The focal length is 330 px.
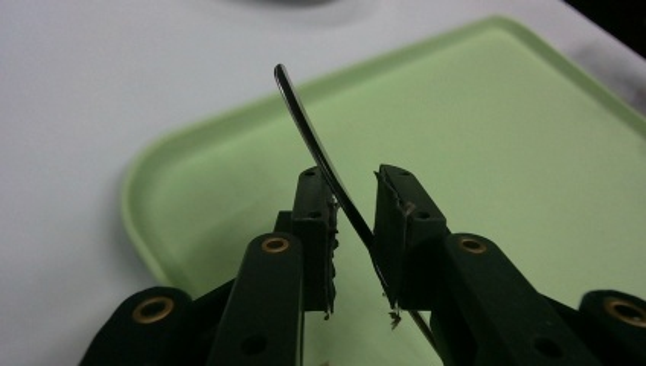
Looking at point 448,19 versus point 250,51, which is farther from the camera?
point 448,19

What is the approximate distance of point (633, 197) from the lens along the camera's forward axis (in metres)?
0.24

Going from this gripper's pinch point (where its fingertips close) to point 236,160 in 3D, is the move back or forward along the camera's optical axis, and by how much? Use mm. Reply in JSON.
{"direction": "forward", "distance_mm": 37}

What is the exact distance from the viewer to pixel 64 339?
10.1 cm

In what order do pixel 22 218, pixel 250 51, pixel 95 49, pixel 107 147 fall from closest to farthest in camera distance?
pixel 22 218 → pixel 107 147 → pixel 95 49 → pixel 250 51

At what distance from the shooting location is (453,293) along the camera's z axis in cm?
6.6

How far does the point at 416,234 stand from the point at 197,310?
0.05m

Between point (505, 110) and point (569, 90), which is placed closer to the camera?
point (505, 110)

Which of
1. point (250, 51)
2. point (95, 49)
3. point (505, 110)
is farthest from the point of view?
point (505, 110)

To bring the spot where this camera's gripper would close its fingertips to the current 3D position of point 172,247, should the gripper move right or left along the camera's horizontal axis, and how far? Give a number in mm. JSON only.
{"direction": "left", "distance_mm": 65}

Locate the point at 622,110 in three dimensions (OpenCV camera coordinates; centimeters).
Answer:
(27.1, -6.6, 29.7)

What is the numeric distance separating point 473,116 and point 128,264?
22.4 cm

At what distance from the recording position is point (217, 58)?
0.616ft

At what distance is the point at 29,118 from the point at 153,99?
0.156 feet

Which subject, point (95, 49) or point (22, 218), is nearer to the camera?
point (22, 218)

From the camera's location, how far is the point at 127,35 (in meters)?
0.18

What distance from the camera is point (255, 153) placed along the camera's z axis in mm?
156

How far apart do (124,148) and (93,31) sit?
7.8cm

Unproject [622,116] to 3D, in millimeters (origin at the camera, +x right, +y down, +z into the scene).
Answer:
(271, -61, 298)

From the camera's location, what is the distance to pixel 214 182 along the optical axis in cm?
14.1

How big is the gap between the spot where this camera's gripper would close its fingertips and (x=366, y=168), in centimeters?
6.4

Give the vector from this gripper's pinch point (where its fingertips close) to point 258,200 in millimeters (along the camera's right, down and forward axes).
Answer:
(-38, 0, 30)

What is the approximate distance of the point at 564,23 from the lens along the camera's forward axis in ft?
1.36

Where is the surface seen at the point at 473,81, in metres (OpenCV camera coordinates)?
(0.118, -0.080, 0.260)

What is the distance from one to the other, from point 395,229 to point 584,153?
0.26 meters

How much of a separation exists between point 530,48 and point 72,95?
375 mm

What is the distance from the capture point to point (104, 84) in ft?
0.51
